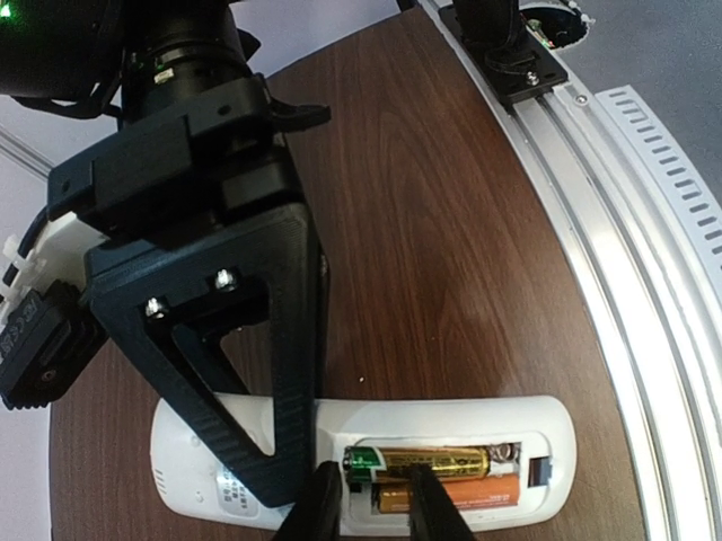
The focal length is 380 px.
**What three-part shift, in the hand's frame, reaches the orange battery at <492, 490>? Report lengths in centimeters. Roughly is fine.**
right 3; down 1; back 0

